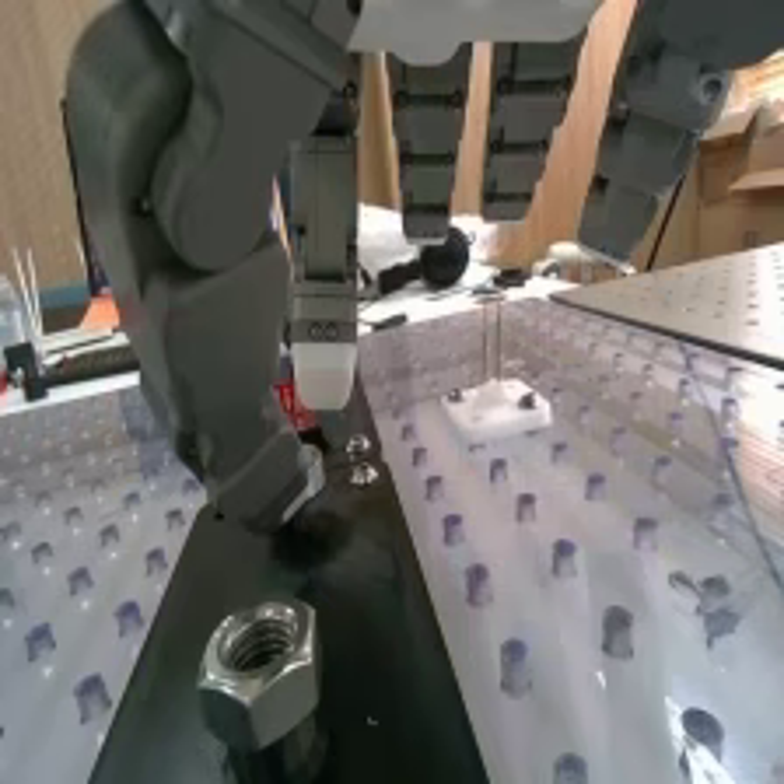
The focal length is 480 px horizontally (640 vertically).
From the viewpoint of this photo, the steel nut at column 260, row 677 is 7.4 centimetres away.
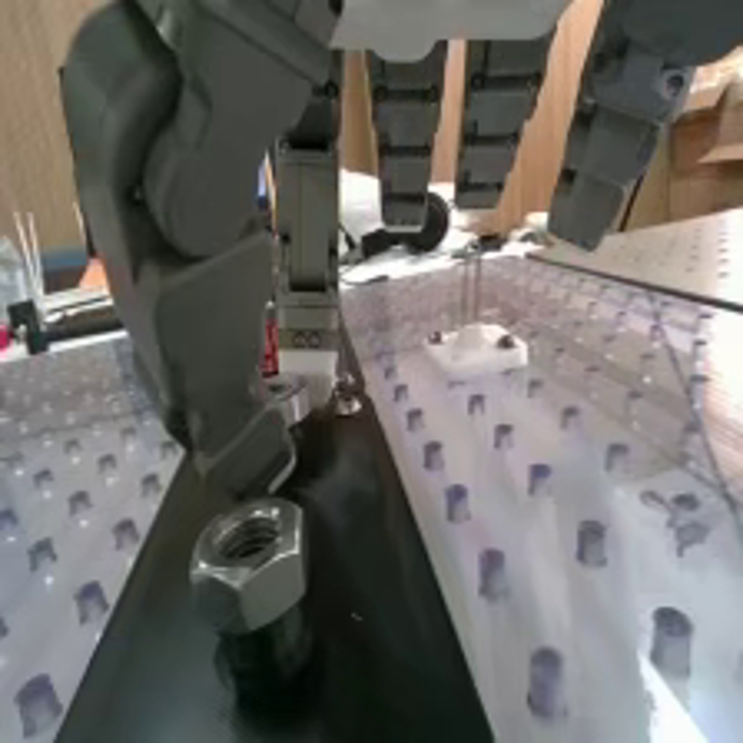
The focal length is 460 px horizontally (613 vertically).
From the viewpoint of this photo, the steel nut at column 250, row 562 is 7.3 centimetres away.
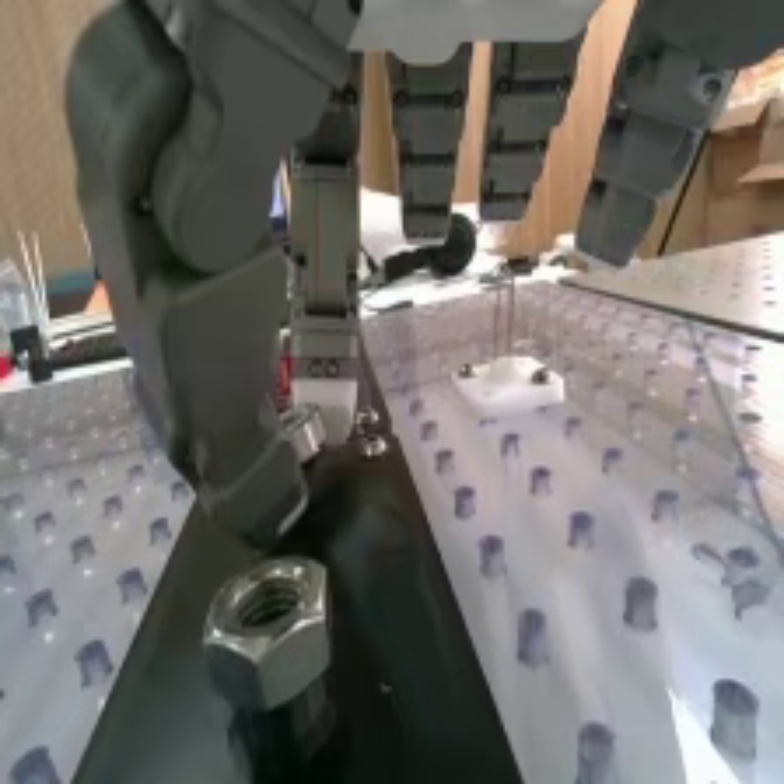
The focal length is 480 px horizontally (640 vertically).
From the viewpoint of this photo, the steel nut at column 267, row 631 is 7.0 centimetres away.
